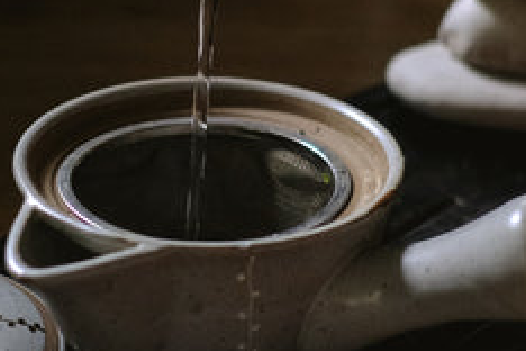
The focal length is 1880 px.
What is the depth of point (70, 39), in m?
0.798
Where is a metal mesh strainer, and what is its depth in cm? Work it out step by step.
Position in the image: (228, 192)
Edge pixels: (57, 176), (349, 185)
Size in the image = sqrt((349 - 57)^2 + (185 - 176)^2) = 292 px
Actual size ≈ 7.8 cm
Depth = focal length * actual size / size in the image = 1880 * 7.8 / 292 = 50.2 cm
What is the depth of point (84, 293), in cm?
44.0
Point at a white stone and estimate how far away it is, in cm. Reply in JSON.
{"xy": [502, 93], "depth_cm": 62.3}
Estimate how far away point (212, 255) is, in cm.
44.4
